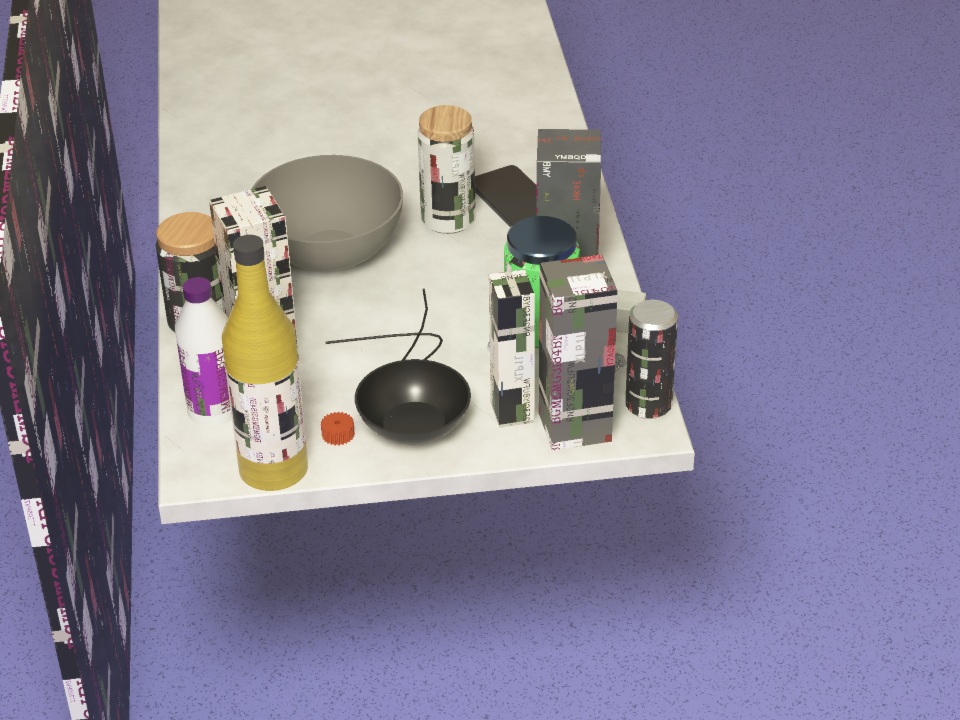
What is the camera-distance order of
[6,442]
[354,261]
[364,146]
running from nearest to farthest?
[354,261] < [364,146] < [6,442]

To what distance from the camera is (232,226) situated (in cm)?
207.3

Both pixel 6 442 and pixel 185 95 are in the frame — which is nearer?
pixel 185 95

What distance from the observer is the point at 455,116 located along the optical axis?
2.340 meters

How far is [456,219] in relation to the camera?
2.392 m

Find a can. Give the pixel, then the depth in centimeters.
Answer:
[651, 358], 206.8 centimeters

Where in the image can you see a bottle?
(202,355)

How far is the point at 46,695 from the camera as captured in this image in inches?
105.24

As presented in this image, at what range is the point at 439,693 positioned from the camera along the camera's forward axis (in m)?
2.665

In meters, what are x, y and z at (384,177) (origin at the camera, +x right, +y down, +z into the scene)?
(-0.120, -0.230, 2.388)

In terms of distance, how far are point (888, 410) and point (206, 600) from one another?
115.3 centimetres

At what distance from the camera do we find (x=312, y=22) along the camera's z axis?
2.839 m

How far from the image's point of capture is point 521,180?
248.8 centimetres

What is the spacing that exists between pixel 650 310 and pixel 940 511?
105.7cm

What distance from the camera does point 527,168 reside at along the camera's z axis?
8.283 feet

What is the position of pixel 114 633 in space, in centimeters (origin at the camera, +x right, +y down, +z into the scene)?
(-49.2, 36.8, 255.5)

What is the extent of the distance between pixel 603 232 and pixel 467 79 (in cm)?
41.8

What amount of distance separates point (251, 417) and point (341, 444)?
0.152 meters

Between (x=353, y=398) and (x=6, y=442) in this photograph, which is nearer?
(x=353, y=398)
